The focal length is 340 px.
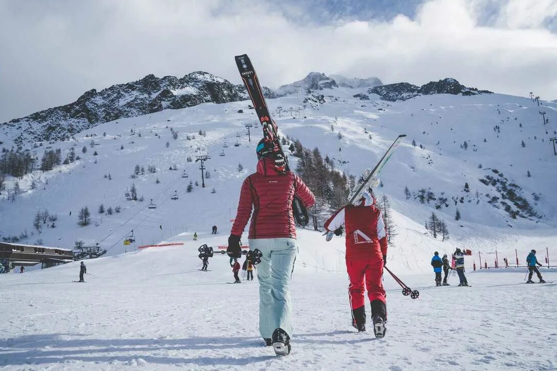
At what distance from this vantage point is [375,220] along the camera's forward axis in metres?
5.02

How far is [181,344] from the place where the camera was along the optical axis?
4.06 meters

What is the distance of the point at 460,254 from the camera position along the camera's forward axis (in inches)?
554

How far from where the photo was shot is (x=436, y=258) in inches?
571

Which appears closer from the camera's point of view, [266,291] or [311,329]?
[266,291]

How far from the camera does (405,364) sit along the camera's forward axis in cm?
305

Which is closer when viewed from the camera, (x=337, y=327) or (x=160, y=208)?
(x=337, y=327)

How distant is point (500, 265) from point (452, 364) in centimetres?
4023

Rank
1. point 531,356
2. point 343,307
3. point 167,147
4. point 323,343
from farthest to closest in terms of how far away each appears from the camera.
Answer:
point 167,147, point 343,307, point 323,343, point 531,356

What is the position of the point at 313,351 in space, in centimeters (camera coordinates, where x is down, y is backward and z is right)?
(177, -363, 38)

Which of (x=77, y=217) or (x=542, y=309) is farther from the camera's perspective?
(x=77, y=217)

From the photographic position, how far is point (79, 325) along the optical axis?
5.35 m

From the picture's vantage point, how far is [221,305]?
7921 millimetres

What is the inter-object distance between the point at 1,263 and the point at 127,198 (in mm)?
21489

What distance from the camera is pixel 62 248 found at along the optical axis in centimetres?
3996

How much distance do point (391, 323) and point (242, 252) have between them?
98.7 inches

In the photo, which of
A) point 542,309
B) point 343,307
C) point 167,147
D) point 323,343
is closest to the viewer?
point 323,343

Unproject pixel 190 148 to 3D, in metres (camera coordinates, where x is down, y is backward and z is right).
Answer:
(-8.09, -74.86, -19.22)

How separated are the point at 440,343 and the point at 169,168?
64993mm

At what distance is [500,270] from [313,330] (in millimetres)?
26930

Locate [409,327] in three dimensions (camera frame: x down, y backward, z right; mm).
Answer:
(1984, -4760, 1837)

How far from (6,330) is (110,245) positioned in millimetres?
39227

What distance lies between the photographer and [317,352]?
11.7 feet
